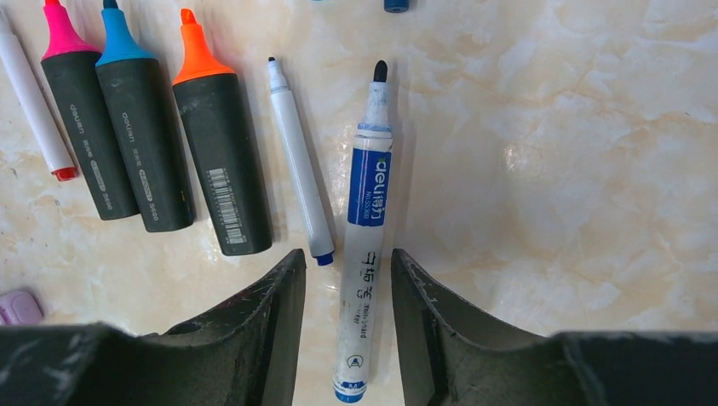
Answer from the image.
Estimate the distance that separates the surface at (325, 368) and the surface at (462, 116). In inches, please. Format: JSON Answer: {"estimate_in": 5.0}
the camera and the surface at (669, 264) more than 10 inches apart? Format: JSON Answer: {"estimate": false}
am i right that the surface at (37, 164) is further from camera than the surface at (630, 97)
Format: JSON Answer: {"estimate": true}
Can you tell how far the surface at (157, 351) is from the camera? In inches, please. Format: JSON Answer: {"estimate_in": 1.6}
